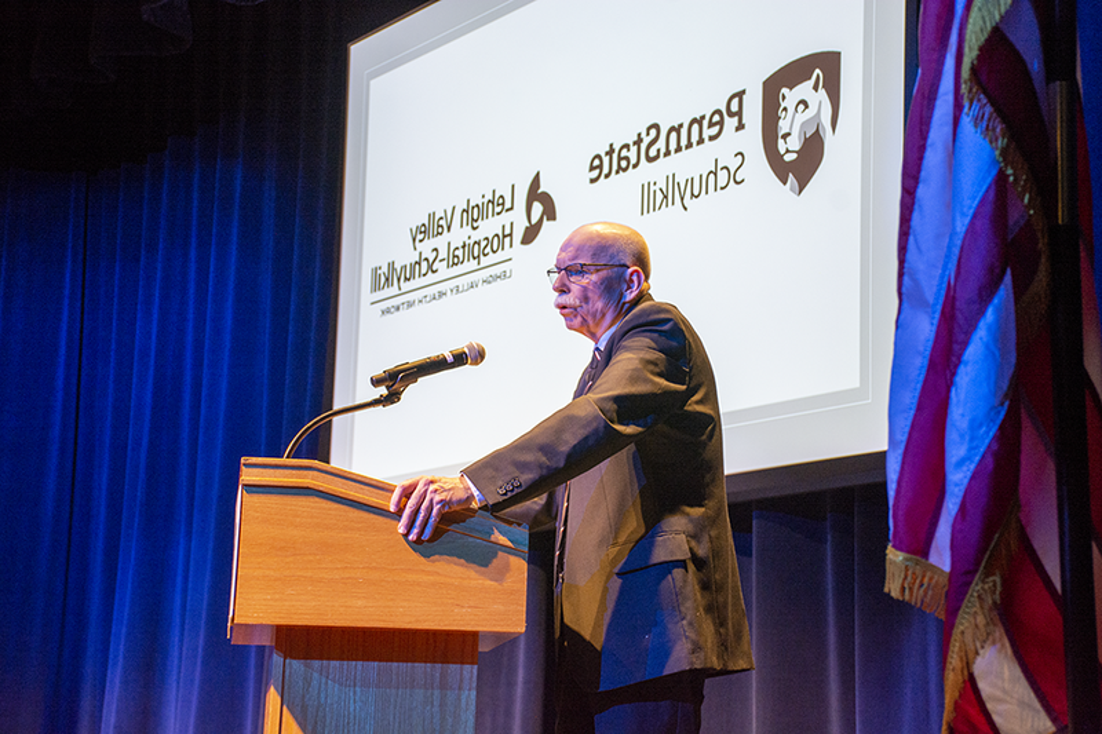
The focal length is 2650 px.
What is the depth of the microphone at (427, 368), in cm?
512.2
